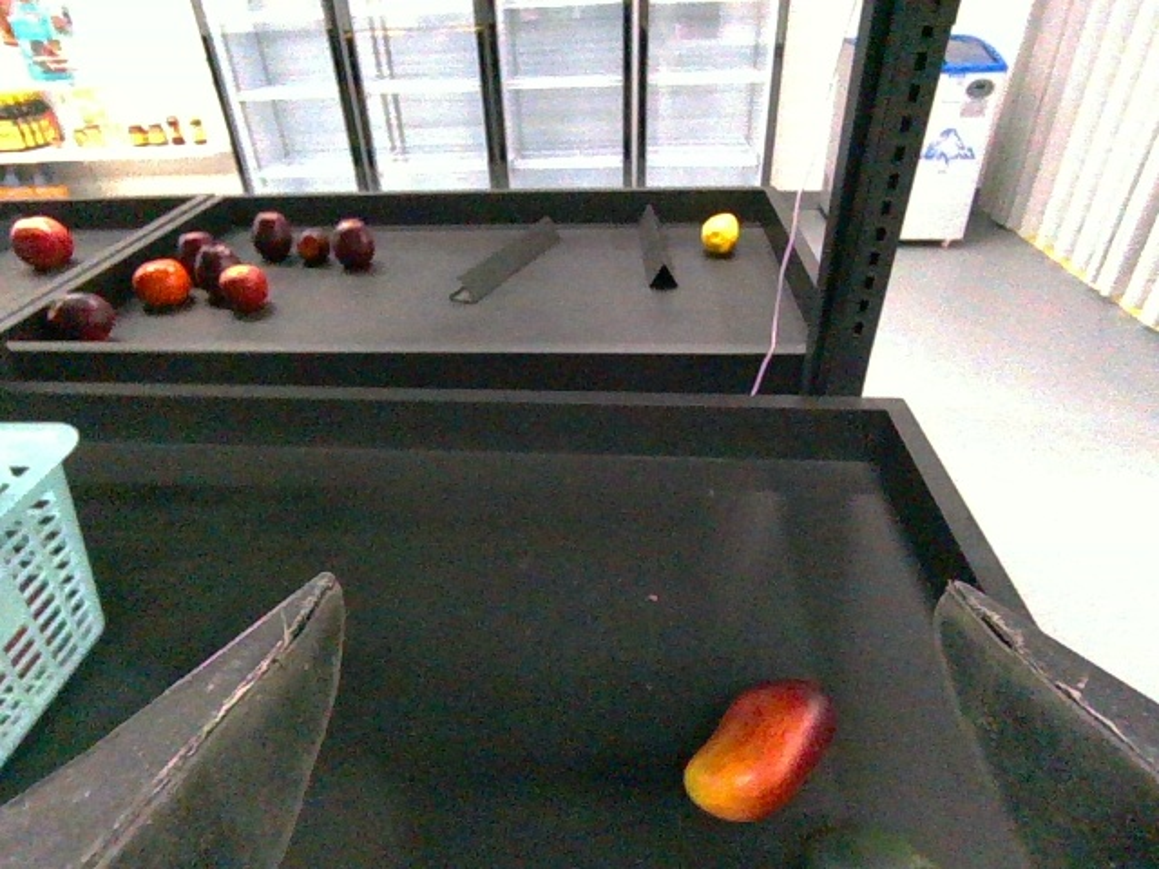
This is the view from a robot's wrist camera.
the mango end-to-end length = 11.4 centimetres.
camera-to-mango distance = 46.0 centimetres.
